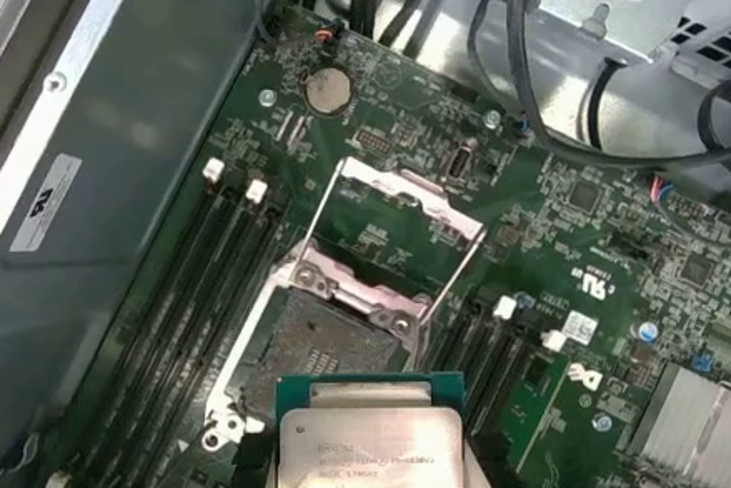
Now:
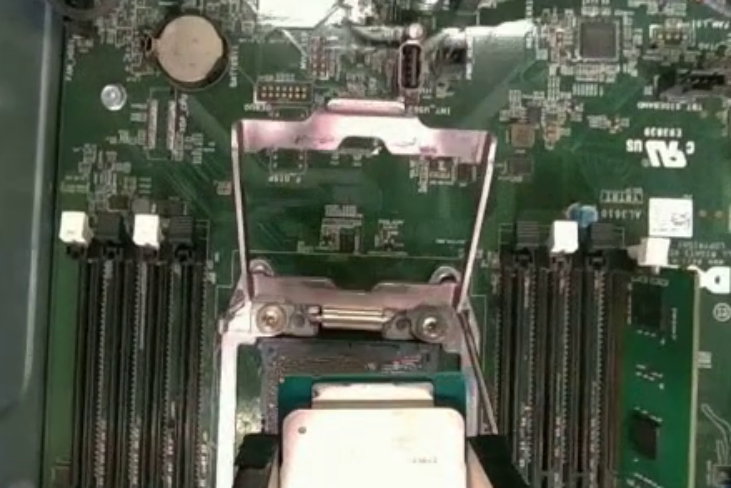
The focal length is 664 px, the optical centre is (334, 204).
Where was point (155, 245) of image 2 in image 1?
[257, 202]
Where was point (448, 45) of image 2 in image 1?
[488, 159]
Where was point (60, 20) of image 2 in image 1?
[258, 38]
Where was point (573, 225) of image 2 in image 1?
[513, 303]
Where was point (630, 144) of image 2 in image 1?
[575, 270]
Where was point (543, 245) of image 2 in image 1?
[490, 307]
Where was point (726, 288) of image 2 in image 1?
[594, 387]
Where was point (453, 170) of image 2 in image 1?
[456, 238]
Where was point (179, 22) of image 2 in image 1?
[329, 71]
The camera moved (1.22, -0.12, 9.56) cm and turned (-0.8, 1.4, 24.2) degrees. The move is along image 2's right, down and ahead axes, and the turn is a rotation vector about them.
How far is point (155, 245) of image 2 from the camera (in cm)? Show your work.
Same point in image 1: (257, 202)
Lens distortion: small
With the camera's turn undone = (257, 202) rotated by (0.8, -1.4, -24.2) degrees = (245, 228)
Shift in x = 245 - 155 = 90 px
Pixels from centre = 245 - 334 = -89 px
Depth = (focal length * move right - pixels from centre * move ahead) / shift = (664 * 1.22 - (-89) * 9.56) / 90 = (810.08 - (-850.84)) / 90 = 1660.92 / 90 = 18.5 cm
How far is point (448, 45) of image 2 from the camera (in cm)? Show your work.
Same point in image 1: (488, 159)
Lens distortion: small
With the camera's turn undone = (488, 159) rotated by (0.8, -1.4, -24.2) degrees = (438, 95)
Shift in y = 95 - 45 = 50 px
Pixels from centre = 95 - 204 = -109 px
Depth = (focal length * move down - pixels from centre * move ahead) / shift = (664 * (-0.12) - (-109) * 9.56) / 50 = (-79.68 - (-1042.04)) / 50 = 962.36 / 50 = 19.2 cm
